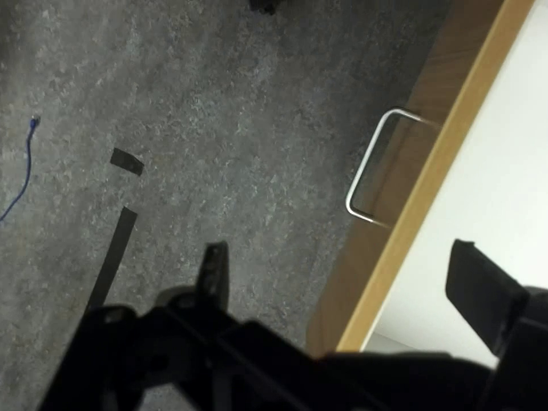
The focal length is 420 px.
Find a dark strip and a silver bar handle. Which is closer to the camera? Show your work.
Dark strip: pixel (123, 158), depth ~ 121.0 cm
Silver bar handle: pixel (397, 110), depth ~ 37.0 cm
Comparison: 37.0 < 121.0
Answer: silver bar handle
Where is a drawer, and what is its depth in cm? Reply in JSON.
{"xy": [483, 23], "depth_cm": 30.6}
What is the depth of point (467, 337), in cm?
45.2
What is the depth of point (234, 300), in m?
1.269
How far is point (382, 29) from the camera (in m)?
1.044
